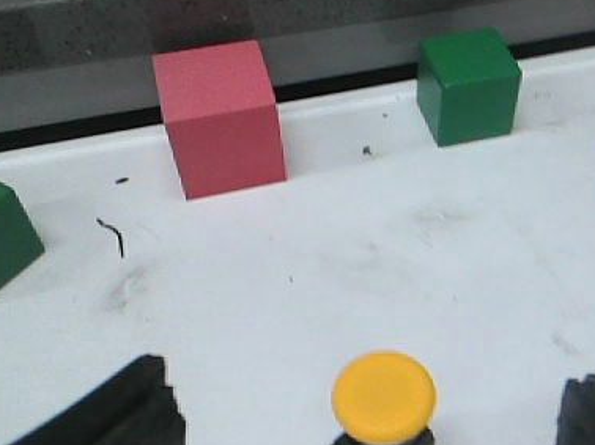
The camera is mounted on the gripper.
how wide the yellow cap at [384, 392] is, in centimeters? approx. 4cm
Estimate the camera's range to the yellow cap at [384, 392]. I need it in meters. approx. 0.28m
